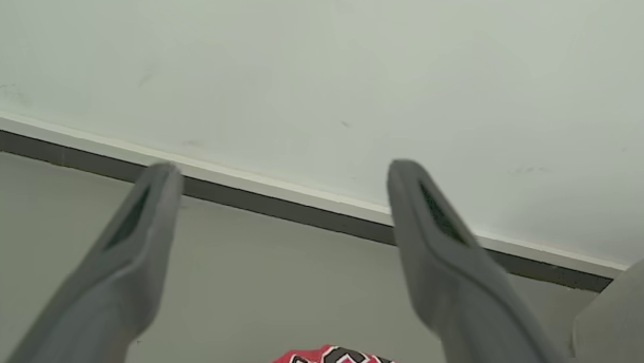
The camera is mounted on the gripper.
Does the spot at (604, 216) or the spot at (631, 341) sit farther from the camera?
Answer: spot at (604, 216)
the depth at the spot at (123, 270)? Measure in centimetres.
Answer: 7.9
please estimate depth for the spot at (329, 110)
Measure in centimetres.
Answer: 71.0
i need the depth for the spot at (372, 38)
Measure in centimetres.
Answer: 64.5
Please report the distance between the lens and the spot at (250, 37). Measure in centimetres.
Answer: 63.7
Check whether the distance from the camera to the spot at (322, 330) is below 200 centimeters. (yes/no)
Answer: yes
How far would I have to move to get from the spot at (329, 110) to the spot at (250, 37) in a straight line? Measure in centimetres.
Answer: 15.0
